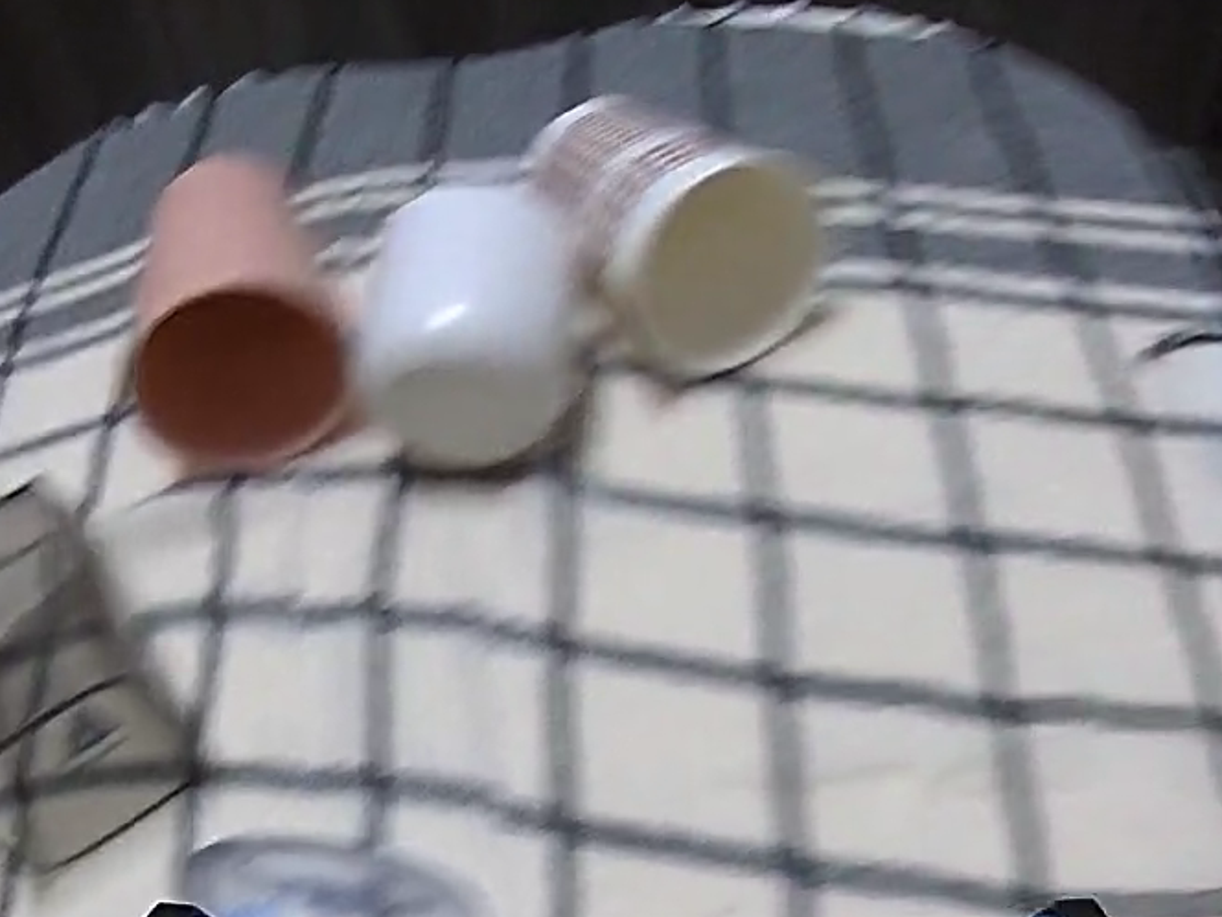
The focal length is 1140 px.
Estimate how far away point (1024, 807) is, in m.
0.27
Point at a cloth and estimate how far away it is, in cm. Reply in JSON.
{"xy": [886, 638], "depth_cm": 29.8}
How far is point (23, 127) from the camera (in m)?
1.00
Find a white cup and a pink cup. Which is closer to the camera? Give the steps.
White cup: at (468, 323), depth ≈ 30.7 cm
Pink cup: at (242, 356), depth ≈ 35.5 cm
Compare the depths: 30.7 < 35.5
Closer to the camera: white cup
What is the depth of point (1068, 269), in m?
0.37
